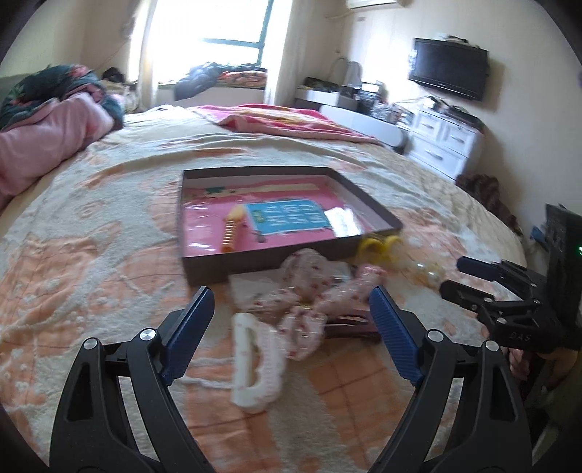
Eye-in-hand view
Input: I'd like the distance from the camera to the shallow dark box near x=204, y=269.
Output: 7.9 inches
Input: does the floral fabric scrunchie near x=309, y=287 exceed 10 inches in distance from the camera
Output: No
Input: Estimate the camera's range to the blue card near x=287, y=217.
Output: 13.2 inches
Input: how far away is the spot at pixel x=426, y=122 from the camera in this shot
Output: 52.7 inches
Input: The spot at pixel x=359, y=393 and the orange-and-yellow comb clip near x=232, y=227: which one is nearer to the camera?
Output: The spot at pixel x=359, y=393
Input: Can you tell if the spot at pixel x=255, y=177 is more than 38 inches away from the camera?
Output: No
